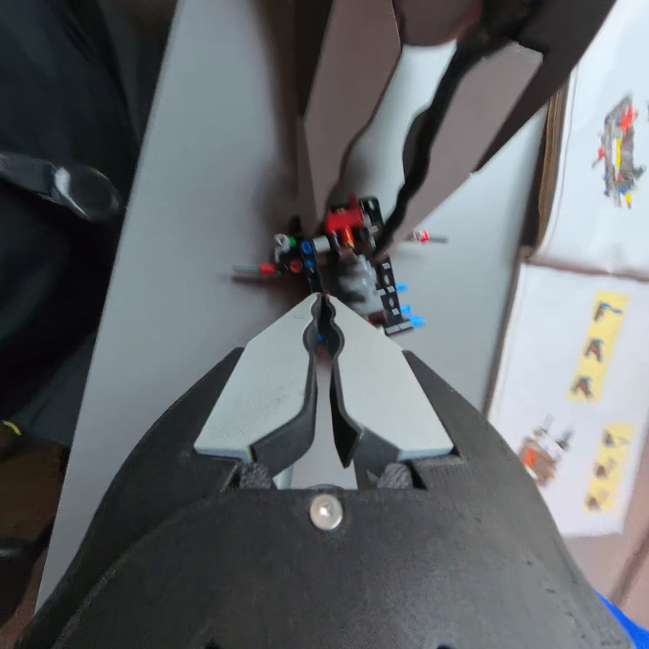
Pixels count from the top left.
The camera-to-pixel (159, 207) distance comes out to 15.3 centimetres.
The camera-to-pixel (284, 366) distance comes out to 8.8 centimetres.
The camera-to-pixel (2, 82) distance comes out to 13.1 centimetres.
